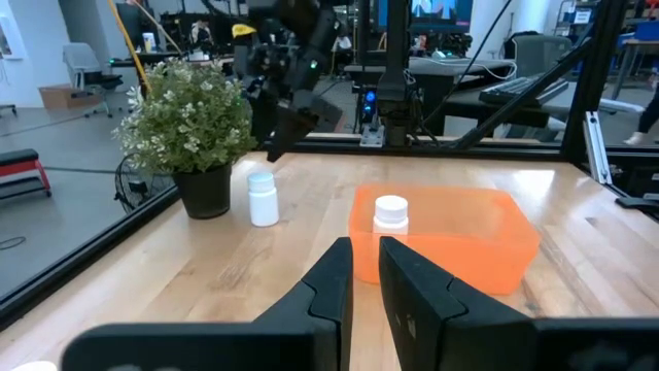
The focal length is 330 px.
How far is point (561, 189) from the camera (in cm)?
55.9
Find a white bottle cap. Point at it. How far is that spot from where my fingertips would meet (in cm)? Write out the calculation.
Where the fingertips would meet: pixel (363, 247), depth ≈ 11.0 cm
White bottle cap: pixel (262, 179), depth ≈ 44.3 cm
Ahead = object depth - fingertip depth = 44.3 - 11.0 = 33.3 cm
Right of the fingertips ≈ -10.4 cm
Down from the fingertips ≈ -3.2 cm
Distance = √(ahead² + right² + down²) = √(33.3² + (-10.4)² + (-3.2)²) = 35.0 cm
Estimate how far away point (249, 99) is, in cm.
45.5
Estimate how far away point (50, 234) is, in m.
1.780
